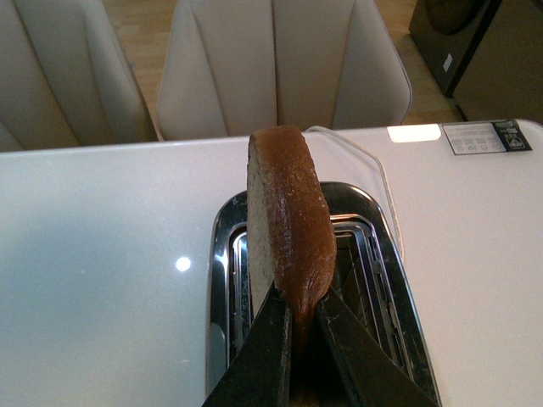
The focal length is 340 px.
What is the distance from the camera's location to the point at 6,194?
561mm

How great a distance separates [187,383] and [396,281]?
285mm

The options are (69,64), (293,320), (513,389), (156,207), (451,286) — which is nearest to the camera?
(293,320)

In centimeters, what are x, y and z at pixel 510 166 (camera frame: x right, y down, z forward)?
(39.7, -6.8, 55.6)

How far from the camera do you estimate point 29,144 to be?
2.634ft

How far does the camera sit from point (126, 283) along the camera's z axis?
46.9 centimetres

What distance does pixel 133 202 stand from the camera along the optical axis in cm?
54.5

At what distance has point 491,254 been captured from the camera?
476mm

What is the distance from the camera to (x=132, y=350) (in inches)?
16.57

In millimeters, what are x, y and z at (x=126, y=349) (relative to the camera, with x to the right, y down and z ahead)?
(-182, 179, 422)

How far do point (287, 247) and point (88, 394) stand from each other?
43.4 centimetres

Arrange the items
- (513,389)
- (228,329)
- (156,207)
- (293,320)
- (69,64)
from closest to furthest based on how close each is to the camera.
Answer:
(293,320), (228,329), (513,389), (156,207), (69,64)

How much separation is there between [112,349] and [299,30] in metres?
0.635

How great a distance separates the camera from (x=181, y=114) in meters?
0.635

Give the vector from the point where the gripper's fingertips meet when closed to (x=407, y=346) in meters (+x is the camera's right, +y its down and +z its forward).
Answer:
(0.087, 0.074, 0.132)

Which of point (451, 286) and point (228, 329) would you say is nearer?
point (228, 329)

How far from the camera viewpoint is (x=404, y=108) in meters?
0.664

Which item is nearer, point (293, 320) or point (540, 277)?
point (293, 320)

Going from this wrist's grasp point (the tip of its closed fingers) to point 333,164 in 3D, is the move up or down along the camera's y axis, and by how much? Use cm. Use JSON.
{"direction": "up", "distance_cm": 9.4}

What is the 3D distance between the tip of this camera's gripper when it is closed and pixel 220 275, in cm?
17.8

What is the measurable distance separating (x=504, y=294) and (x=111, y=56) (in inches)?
30.06

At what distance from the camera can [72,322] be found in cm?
44.2

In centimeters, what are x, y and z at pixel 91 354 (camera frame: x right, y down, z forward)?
(-22.6, 18.5, 42.0)

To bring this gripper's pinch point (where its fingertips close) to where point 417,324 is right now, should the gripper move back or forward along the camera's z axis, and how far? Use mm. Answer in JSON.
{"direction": "forward", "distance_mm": 141}

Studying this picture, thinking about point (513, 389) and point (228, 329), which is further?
point (513, 389)

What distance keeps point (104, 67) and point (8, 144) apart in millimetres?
340

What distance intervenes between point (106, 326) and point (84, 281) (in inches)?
3.12
